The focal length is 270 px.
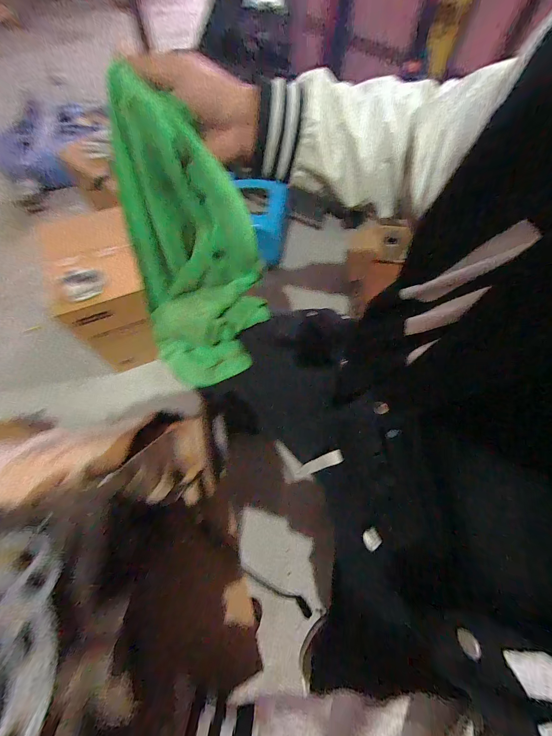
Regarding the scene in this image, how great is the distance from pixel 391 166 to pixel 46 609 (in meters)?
0.464

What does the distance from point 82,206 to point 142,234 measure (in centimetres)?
143.3

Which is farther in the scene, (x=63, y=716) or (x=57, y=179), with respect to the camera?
(x=57, y=179)

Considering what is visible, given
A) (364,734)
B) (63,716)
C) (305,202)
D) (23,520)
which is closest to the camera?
(63,716)

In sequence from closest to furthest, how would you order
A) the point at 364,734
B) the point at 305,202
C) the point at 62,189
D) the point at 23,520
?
the point at 23,520
the point at 364,734
the point at 305,202
the point at 62,189

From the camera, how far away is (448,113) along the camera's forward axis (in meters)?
0.234

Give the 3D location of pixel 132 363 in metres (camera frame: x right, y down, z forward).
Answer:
(-0.482, -0.014, 0.917)

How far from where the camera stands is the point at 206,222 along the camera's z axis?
343 millimetres

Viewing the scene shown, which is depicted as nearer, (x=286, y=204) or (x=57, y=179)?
(x=286, y=204)

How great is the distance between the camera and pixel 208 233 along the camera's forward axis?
357 mm

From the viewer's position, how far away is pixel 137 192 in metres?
0.310

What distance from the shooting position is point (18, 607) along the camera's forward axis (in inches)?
6.06

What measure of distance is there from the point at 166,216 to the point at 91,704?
0.411m

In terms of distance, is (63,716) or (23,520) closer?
(63,716)

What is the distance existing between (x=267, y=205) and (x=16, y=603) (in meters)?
0.402

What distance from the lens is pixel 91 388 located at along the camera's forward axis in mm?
909

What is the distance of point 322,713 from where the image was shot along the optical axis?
22.9 cm

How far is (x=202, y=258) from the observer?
38.4 centimetres

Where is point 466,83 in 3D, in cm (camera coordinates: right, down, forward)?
(16.4, -24.5, 23.4)

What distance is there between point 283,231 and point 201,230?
106 millimetres

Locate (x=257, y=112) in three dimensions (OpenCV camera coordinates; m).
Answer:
(-0.019, -0.256, 0.272)

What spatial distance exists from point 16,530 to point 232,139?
37.7 centimetres

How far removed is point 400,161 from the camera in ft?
0.967
